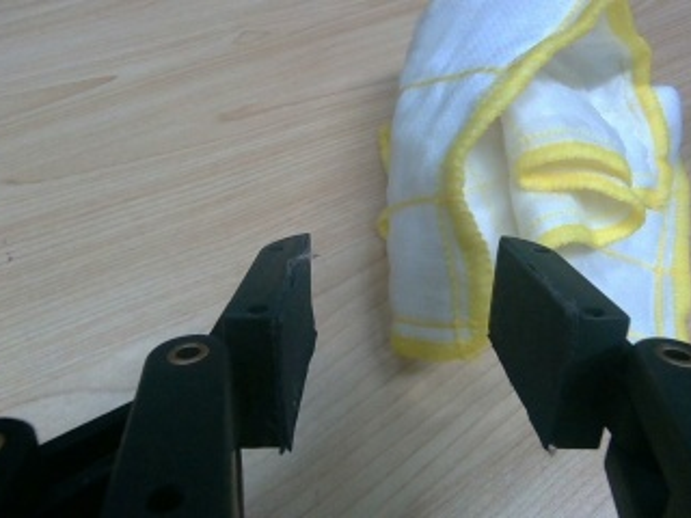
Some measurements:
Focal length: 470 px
Input: Tell me which of the spot at pixel <646, 162> and the spot at pixel <430, 374> is more distant from the lens.
Output: spot at pixel <646, 162>
Input: Find which of the spot at pixel <679, 387> and the spot at pixel <489, 191> lies farther from the camera.
Output: spot at pixel <489, 191>
Input: Does the camera see the spot at pixel <171, 119> from a shorter distance than the spot at pixel <117, 357>?
Output: no
